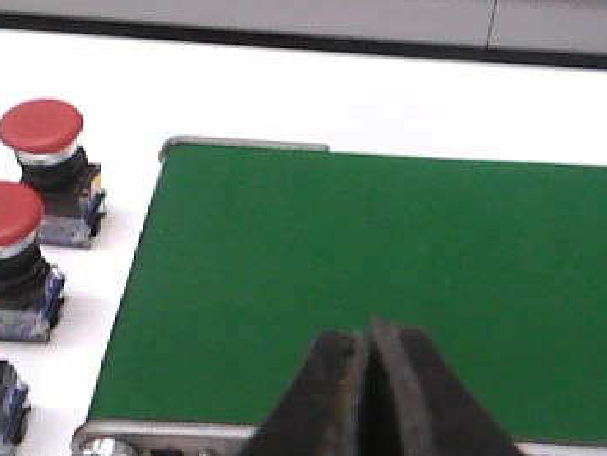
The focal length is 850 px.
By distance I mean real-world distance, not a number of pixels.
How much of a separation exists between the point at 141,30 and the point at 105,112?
0.088m

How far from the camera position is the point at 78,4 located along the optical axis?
57.9 cm

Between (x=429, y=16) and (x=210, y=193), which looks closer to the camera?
(x=210, y=193)

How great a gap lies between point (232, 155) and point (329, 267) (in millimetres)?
81

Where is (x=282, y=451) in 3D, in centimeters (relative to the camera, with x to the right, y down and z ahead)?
(-0.2, 2.1, 8.1)

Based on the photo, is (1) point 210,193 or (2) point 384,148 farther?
(2) point 384,148

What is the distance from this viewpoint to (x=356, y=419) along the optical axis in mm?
89

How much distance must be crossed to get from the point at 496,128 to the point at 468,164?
13.7 centimetres

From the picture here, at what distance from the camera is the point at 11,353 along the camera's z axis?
1.338 ft

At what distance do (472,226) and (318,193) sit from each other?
2.78 inches

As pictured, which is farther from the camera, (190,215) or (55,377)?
(55,377)

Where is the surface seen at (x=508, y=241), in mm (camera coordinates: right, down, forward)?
(90, 6, 367)

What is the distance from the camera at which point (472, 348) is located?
1.076 ft

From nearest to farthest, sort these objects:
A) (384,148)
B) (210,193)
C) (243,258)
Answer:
(243,258), (210,193), (384,148)

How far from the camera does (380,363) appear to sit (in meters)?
0.101

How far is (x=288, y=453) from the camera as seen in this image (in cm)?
8.1

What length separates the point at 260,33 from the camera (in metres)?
0.580

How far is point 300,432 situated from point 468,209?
0.307m

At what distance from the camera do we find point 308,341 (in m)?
0.330

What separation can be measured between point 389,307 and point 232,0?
29.8cm

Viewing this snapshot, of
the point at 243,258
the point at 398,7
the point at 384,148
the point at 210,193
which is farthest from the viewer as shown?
the point at 398,7

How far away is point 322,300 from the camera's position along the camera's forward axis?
0.344 meters

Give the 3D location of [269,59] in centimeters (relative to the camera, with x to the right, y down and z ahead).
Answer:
(-2.3, -11.4, 57.2)
